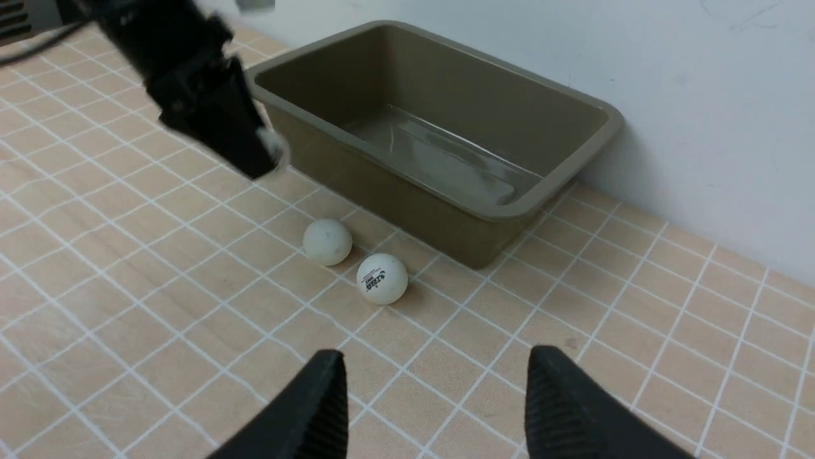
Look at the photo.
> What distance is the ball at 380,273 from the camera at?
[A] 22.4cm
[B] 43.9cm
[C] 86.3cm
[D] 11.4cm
B
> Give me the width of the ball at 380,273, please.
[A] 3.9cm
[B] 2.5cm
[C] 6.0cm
A
